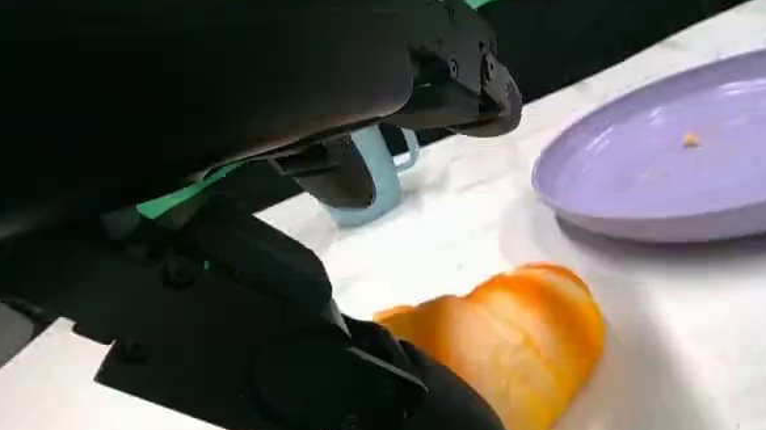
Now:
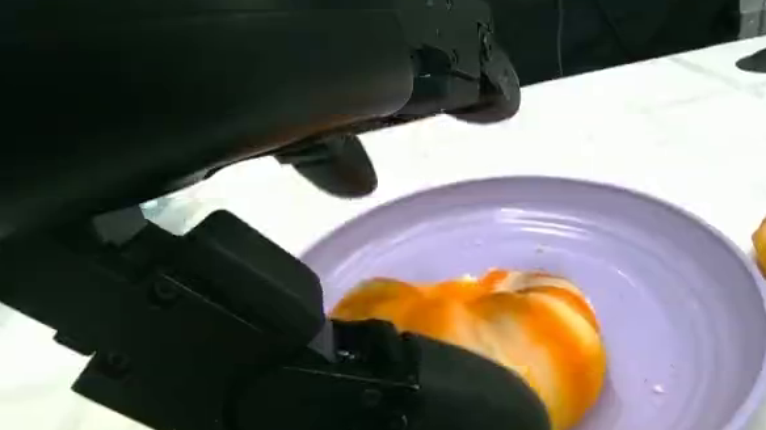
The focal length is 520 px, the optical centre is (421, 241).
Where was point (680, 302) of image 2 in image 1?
out of view
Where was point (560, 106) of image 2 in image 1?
[727, 32]
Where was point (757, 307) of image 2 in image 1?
out of view
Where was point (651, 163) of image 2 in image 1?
out of view
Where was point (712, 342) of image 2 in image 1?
out of view
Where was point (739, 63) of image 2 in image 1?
out of view
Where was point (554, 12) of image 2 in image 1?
out of view
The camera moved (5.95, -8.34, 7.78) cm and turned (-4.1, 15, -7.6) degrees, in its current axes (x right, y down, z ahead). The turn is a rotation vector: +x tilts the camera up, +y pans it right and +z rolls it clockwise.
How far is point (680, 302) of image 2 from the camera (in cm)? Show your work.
In image 1: out of view, so can't triangulate
Estimated depth ~ 21.0 cm
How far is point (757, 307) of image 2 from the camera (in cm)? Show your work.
In image 1: out of view, so can't triangulate
Estimated depth ~ 17.9 cm
